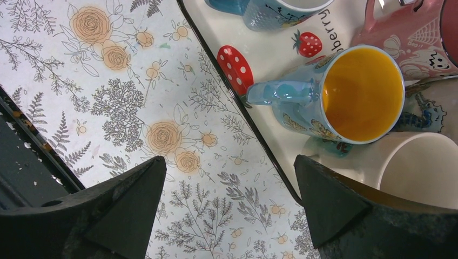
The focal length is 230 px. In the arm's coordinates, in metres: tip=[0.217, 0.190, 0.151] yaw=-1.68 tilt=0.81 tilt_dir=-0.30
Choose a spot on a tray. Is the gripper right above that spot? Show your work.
Tray: at (271, 52)
Where the gripper would land: (208, 136)
Error right in the picture ≈ 0.080 m
Error up in the picture ≈ 0.105 m
Picture right, in the arm's axes = (cos(yaw), sin(yaw)) = (cos(-1.68), sin(-1.68)) = (-0.109, -0.994)
Picture up, in the arm's axes = (-sin(yaw), cos(yaw)) = (0.994, -0.109)
Move = error right × picture right + error up × picture up = 0.080 × (-0.109, -0.994) + 0.105 × (0.994, -0.109) = (0.096, -0.091) m
New position = tip + move = (0.217, 0.190) + (0.096, -0.091) = (0.313, 0.099) m
Distance to move = √(0.096² + (-0.091)²) = 0.132 m
Lined up (within 0.02 m)? 0.132 ≥ 0.02, so no
